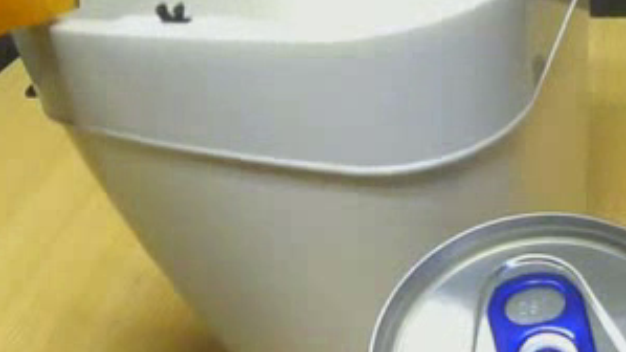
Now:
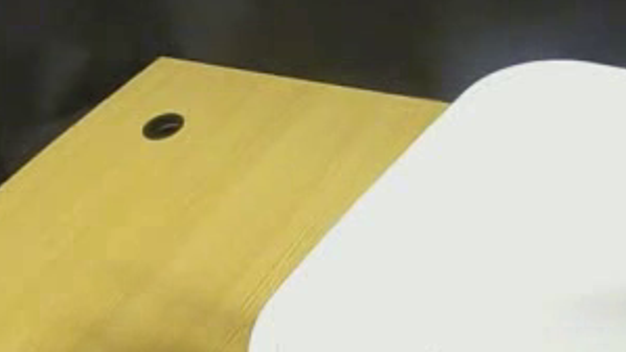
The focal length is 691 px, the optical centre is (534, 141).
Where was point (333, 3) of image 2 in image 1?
out of view
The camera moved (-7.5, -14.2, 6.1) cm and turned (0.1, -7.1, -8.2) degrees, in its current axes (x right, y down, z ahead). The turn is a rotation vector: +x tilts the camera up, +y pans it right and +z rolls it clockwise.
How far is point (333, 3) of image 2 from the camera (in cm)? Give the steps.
Same point in image 1: out of view, so can't triangulate
Depth by eye ≈ 61.7 cm
